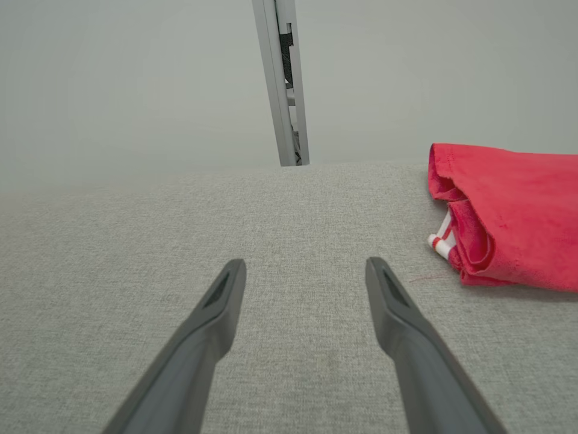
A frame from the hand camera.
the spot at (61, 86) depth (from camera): 0.627m.
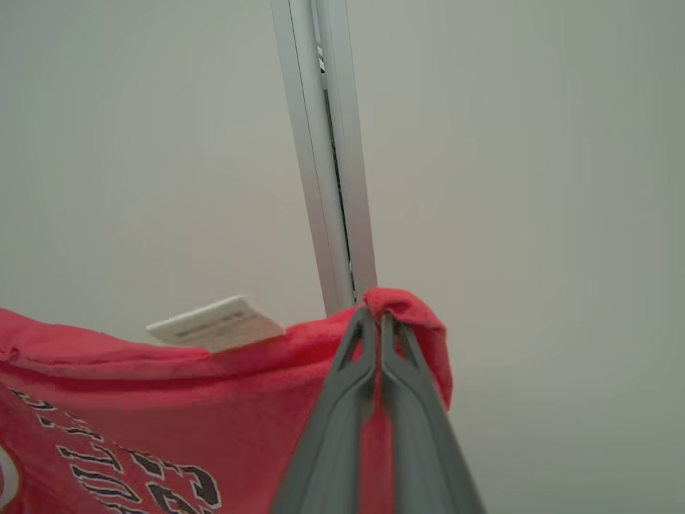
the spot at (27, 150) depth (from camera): 0.479m.
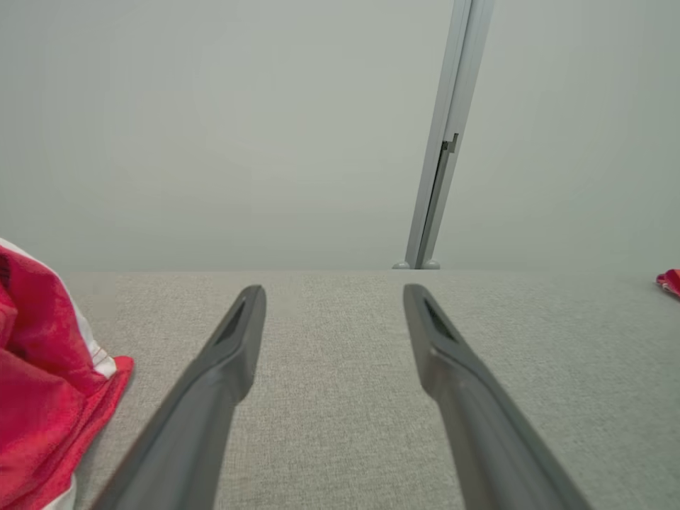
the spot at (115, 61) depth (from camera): 0.504m.
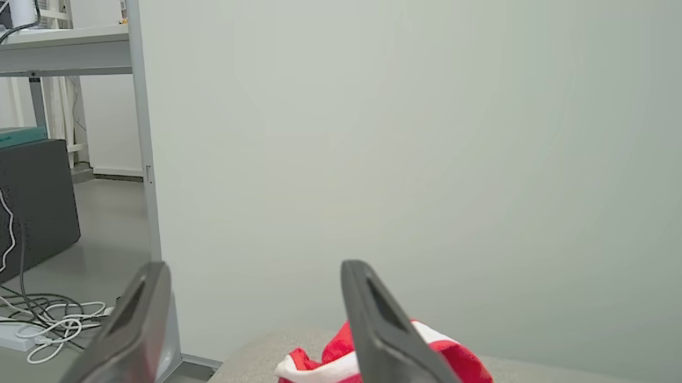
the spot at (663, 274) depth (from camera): 0.687m.
